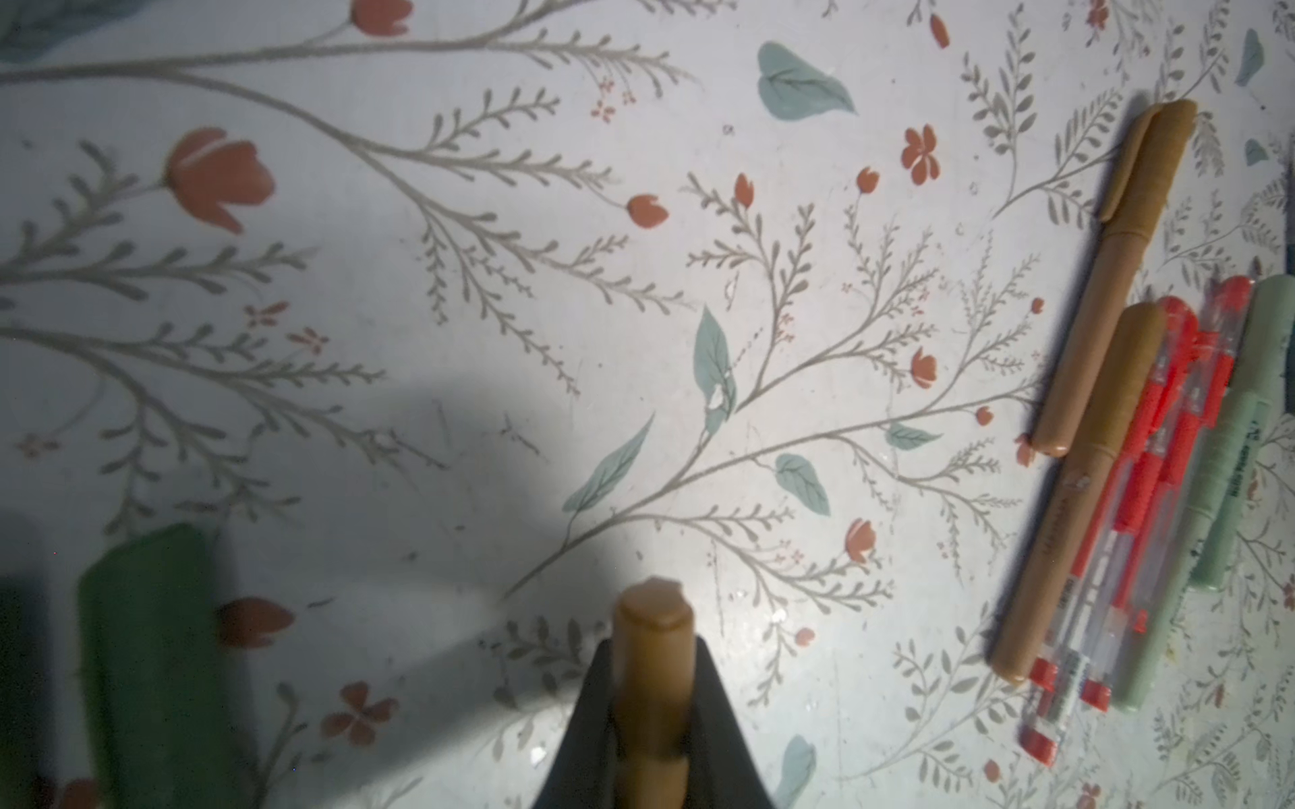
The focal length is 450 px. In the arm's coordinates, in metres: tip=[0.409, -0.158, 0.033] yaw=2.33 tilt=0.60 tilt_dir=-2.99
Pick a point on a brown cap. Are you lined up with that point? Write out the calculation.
Brown cap: pixel (651, 615)
Going straight down, the gripper lands at: (628, 633)
Offset right in the picture ≈ -0.009 m, ignoring height (the point only appears right of the landing spot because of the viewpoint)
Offset up in the picture ≈ 0.020 m
Picture right, in the arm's axes = (cos(yaw), sin(yaw)) = (cos(2.33), sin(2.33)) = (-0.688, 0.725)
Picture up, in the arm's axes = (-sin(yaw), cos(yaw)) = (-0.725, -0.688)
Move = offset right × picture right + offset up × picture up = -0.009 × (-0.688, 0.725) + 0.020 × (-0.725, -0.688) = (-0.008, -0.020) m
New position = tip + move = (0.409, -0.158) + (-0.008, -0.020) = (0.401, -0.178) m
Length of the move = √((-0.008)² + (-0.020)²) = 0.022 m
Lined up (within 0.02 m)? 0.022 ≥ 0.02, so no
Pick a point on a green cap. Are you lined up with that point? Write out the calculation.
Green cap: pixel (144, 651)
Going straight down, the gripper lands at: (628, 633)
Offset right in the picture ≈ -0.081 m
Offset up in the picture ≈ 0.016 m, ignoring height (the point only appears below the landing spot because of the viewpoint)
Picture right, in the arm's axes = (cos(yaw), sin(yaw)) = (cos(2.33), sin(2.33)) = (-0.688, 0.725)
Picture up, in the arm's axes = (-sin(yaw), cos(yaw)) = (-0.725, -0.688)
Move = offset right × picture right + offset up × picture up = -0.081 × (-0.688, 0.725) + 0.016 × (-0.725, -0.688) = (0.044, -0.070) m
New position = tip + move = (0.409, -0.158) + (0.044, -0.070) = (0.453, -0.228) m
Length of the move = √(0.044² + (-0.070)²) = 0.083 m
Lined up (within 0.02 m)? 0.083 ≥ 0.02, so no
